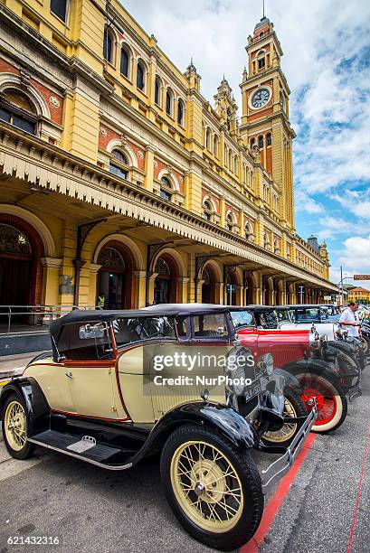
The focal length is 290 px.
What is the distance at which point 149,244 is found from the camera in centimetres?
1352

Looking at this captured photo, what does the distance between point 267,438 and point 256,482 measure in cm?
181

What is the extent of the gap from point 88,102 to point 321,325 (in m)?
11.3

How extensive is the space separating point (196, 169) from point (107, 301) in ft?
33.1

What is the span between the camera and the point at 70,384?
3.14m

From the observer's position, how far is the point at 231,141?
77.4 feet

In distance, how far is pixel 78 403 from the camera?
3.09m

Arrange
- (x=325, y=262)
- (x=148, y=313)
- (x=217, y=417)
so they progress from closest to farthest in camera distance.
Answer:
(x=217, y=417), (x=148, y=313), (x=325, y=262)

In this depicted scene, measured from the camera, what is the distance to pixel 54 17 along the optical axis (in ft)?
35.6

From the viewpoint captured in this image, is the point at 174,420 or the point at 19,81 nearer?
the point at 174,420

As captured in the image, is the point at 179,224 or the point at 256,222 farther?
the point at 256,222

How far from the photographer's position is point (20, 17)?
9.52m

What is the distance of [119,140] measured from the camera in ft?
42.5

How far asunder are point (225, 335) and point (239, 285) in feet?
62.8

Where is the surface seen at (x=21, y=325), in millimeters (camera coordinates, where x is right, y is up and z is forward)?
(-5538, -1668, 9797)

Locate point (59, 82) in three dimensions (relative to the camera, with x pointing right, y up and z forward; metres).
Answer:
(-4.56, 7.03, 10.50)

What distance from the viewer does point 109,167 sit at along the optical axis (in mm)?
12438

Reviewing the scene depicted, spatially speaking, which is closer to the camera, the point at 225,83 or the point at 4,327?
the point at 4,327

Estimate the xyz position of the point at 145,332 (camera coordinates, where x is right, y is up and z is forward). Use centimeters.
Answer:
(-45, -64, 329)

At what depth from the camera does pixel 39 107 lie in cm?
998

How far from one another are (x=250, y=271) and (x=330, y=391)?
1892 cm

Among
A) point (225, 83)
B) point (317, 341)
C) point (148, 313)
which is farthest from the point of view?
point (225, 83)

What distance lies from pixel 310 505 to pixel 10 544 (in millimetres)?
2406
